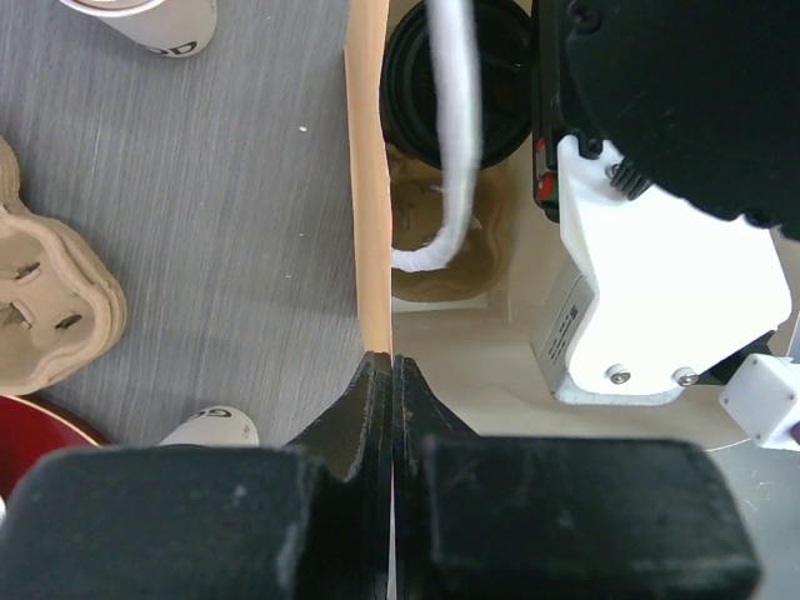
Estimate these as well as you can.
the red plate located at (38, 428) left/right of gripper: Left.
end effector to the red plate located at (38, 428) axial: 8 cm.
